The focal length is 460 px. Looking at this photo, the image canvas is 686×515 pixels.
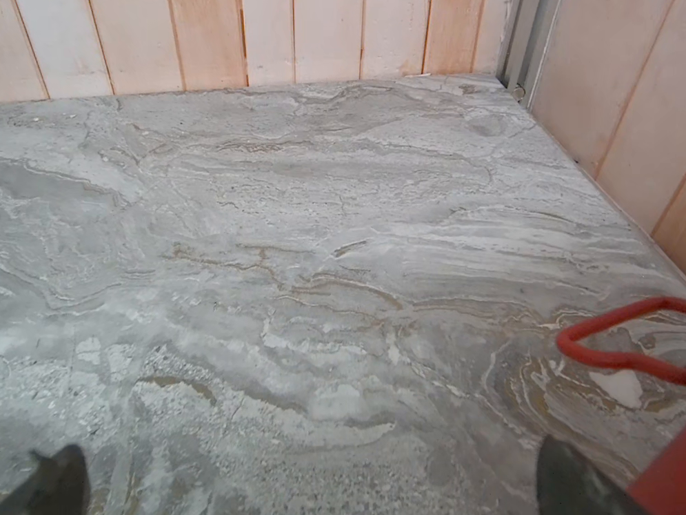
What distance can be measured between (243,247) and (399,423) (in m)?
0.135

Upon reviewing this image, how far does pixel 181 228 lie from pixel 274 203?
63 millimetres

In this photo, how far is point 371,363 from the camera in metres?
0.234

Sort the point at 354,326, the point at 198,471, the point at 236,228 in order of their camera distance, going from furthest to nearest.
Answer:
the point at 236,228 > the point at 354,326 > the point at 198,471

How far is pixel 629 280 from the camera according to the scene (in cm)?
27.6

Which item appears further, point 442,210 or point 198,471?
point 442,210

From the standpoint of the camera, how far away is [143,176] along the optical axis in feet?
1.092

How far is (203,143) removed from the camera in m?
0.363

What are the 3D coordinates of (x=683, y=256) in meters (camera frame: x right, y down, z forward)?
(0.237, -0.003, 0.339)

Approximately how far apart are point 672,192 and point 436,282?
0.202 m

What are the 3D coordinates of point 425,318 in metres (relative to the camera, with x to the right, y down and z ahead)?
(0.042, 0.029, 0.253)

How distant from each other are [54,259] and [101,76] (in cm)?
25.2

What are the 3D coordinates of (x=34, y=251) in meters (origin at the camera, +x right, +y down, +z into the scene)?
(-0.192, -0.004, 0.278)

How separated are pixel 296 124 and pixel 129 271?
18.6 cm

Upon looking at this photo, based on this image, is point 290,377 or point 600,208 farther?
point 600,208

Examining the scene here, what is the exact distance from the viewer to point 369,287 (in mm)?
266

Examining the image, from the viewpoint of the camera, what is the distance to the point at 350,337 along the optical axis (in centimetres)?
24.3

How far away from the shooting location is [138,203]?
312mm

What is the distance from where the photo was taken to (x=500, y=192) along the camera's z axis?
0.329 metres

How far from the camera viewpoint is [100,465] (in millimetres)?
196

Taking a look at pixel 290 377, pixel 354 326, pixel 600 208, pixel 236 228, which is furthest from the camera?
pixel 600 208

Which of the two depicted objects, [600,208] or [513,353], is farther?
[600,208]

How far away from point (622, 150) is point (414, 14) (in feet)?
0.719
